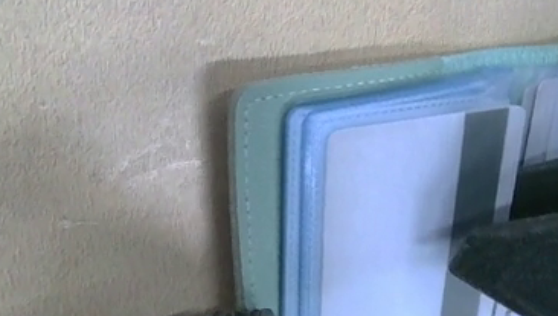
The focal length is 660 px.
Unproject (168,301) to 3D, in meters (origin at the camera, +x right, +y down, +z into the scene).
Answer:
(-0.025, 0.033, 0.147)

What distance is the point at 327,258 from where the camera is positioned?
15.3 centimetres

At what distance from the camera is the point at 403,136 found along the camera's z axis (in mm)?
153

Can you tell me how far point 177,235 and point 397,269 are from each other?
58 millimetres

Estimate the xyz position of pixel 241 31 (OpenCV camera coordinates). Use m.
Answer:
(-0.008, -0.026, 0.138)

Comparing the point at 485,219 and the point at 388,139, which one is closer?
the point at 388,139

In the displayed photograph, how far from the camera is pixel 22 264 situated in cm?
12.8

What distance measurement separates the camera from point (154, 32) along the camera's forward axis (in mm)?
129

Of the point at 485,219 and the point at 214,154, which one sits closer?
the point at 214,154

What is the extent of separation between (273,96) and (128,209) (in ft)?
0.126

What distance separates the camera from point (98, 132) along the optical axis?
129 mm

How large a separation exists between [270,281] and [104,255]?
0.126 ft

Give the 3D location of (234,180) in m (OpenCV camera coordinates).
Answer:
(-0.010, 0.005, 0.141)

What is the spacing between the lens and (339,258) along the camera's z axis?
0.155 meters

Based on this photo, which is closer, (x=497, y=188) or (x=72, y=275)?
(x=72, y=275)

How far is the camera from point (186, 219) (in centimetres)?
14.4

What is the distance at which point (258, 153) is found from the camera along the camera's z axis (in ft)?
0.458

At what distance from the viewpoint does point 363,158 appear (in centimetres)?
15.0

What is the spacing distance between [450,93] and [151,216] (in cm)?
7.7

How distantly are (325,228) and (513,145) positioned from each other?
0.057 meters
